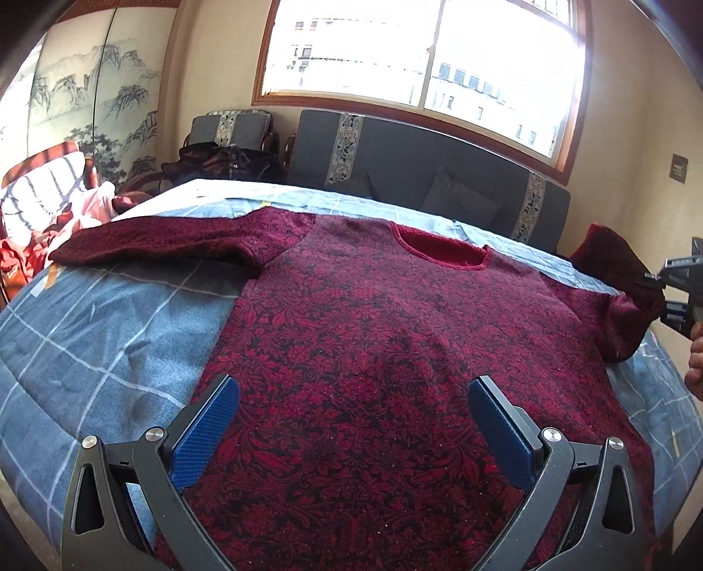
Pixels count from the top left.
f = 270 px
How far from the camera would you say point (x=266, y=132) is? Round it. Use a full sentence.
Seen from the camera, point (x=266, y=132) lies at a depth of 50 inches.
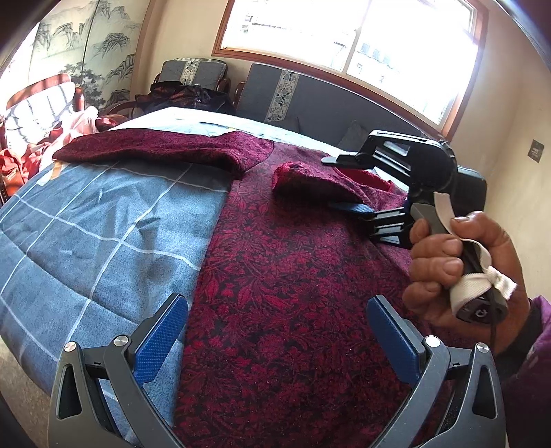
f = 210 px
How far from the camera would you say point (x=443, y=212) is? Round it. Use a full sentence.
Seen from the camera, point (x=443, y=212) lies at a depth of 5 inches.
